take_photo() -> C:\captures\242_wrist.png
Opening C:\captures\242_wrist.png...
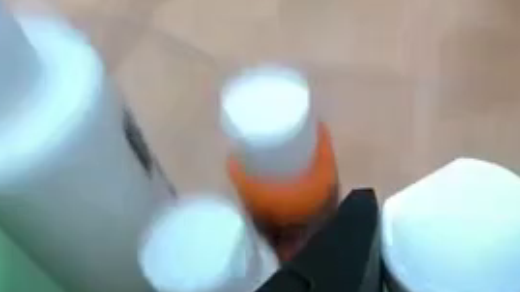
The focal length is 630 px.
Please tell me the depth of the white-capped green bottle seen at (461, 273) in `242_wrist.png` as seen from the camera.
8.4 cm
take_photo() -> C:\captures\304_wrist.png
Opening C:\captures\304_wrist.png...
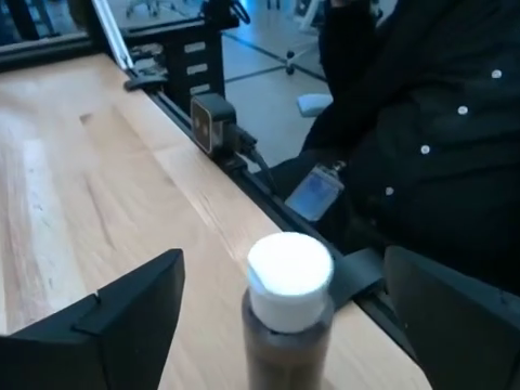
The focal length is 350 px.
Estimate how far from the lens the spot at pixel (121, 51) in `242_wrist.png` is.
38.3 cm
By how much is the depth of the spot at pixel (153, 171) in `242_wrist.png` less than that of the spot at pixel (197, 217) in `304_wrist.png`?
11.1 cm
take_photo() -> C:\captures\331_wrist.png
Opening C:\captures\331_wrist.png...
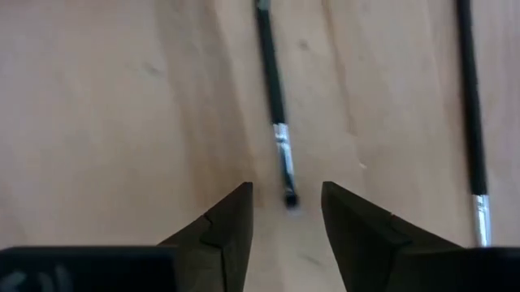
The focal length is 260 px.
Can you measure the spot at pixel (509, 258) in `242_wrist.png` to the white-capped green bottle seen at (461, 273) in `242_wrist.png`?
0.7 cm
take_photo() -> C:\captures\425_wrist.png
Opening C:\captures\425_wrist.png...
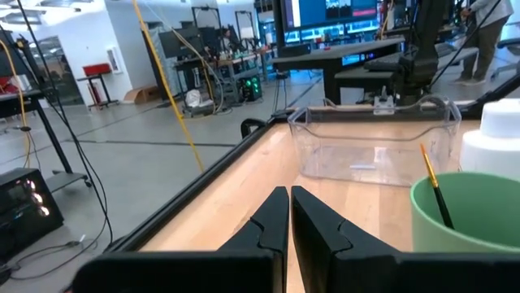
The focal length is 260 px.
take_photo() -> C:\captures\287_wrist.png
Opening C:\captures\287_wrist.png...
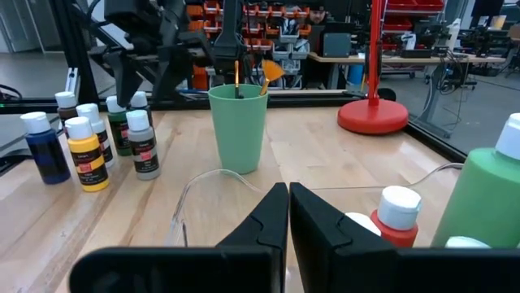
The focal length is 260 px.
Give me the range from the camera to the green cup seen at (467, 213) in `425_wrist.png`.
20.4 cm
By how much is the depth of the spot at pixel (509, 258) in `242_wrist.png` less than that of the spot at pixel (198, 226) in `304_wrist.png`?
19.2 cm
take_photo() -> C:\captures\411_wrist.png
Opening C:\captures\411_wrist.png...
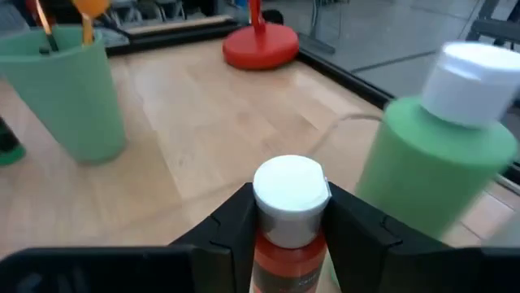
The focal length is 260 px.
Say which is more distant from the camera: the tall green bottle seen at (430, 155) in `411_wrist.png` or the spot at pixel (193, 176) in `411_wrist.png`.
the spot at pixel (193, 176) in `411_wrist.png`
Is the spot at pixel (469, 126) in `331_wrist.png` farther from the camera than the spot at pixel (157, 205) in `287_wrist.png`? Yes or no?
no
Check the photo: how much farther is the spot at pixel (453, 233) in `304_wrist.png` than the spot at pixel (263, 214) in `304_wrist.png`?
19.1 cm
